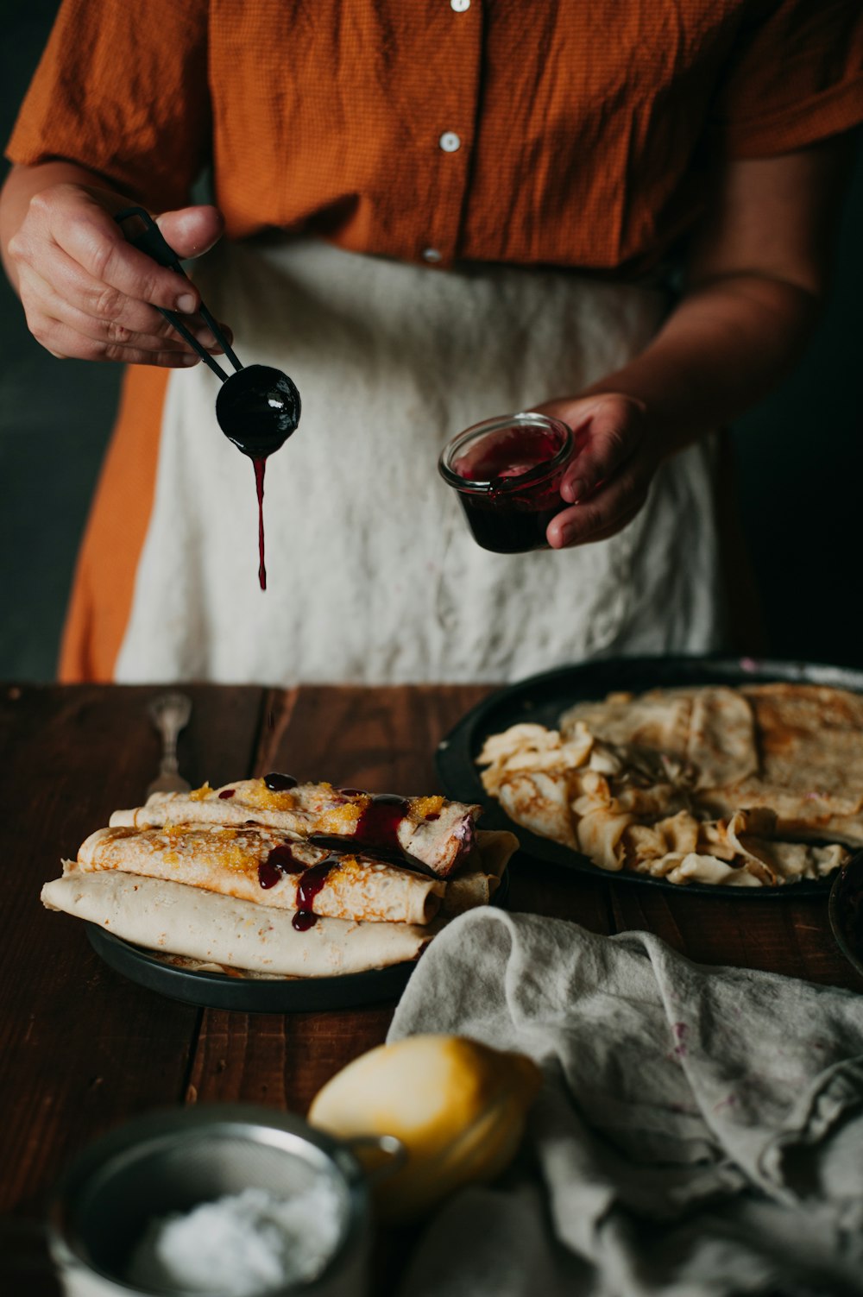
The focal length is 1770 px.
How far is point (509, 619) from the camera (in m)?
1.273
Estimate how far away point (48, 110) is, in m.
1.068
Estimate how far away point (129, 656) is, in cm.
127.7
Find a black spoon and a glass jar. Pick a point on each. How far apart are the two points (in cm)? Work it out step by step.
Black spoon: at (244, 389), depth ≈ 92.6 cm
Glass jar: at (509, 479), depth ≈ 92.6 cm
Difference in the image plane ≈ 14.6 cm
Depth difference = 92.6 - 92.6 = 0.0 cm
Total distance = √(difference in the image plane² + depth difference²) = √(14.6² + 0.0²) = 14.6 cm
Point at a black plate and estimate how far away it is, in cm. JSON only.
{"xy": [249, 987], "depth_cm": 79.9}
